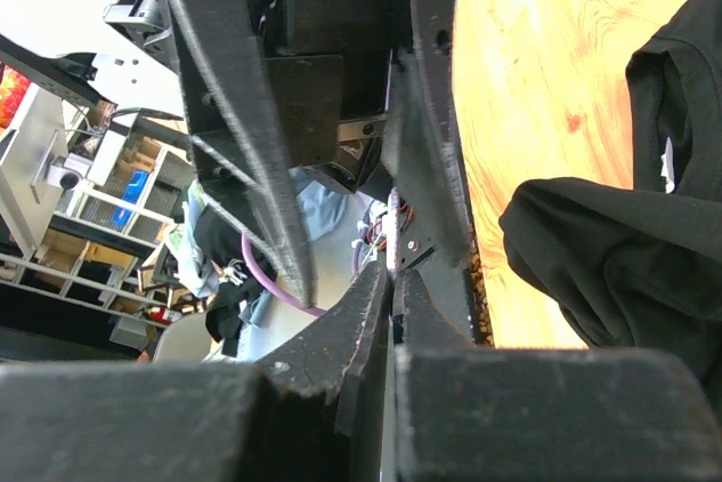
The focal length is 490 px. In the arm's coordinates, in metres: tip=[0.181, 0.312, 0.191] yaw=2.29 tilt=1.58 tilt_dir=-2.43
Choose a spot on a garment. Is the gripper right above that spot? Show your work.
Garment: pixel (689, 273)
Going straight down, the gripper lands at: (685, 406)
Error right in the picture ≈ 0.039 m
Error up in the picture ≈ 0.037 m
Picture right, in the arm's axes = (cos(yaw), sin(yaw)) = (cos(2.29), sin(2.29)) = (-0.659, 0.752)
Picture up, in the arm's axes = (-sin(yaw), cos(yaw)) = (-0.752, -0.659)
Move = error right · picture right + error up · picture up = 0.039 · (-0.659, 0.752) + 0.037 · (-0.752, -0.659) = (-0.054, 0.005) m
Target = tip + move = (0.181, 0.312) + (-0.054, 0.005) = (0.127, 0.317) m
Length of the move = √((-0.054)² + 0.005²) = 0.054 m
Lined up (within 0.02 m)? 0.054 ≥ 0.02, so no
